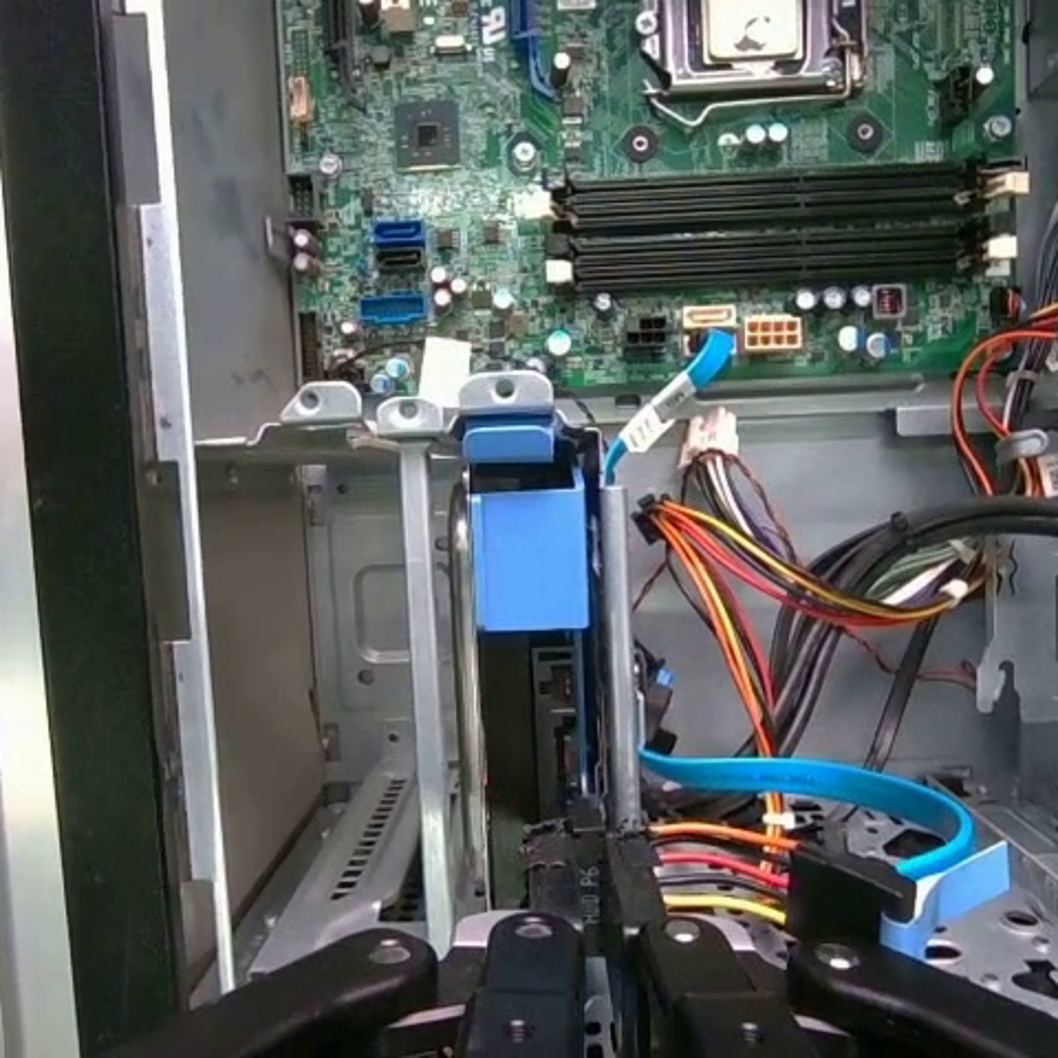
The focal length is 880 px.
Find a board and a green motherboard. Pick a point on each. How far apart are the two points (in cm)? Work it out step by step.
Board: at (481, 203), depth ≈ 29.7 cm
Green motherboard: at (525, 181), depth ≈ 29.6 cm
Difference in the image plane ≈ 1.7 cm
Depth difference = 29.7 - 29.6 = 0.1 cm
Straight-line distance = sqrt(difference in the image plane^2 + depth difference^2) = sqrt(1.7^2 + 0.1^2) = 1.7 cm
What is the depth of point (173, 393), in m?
0.154
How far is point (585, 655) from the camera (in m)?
0.171
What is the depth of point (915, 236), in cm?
28.9
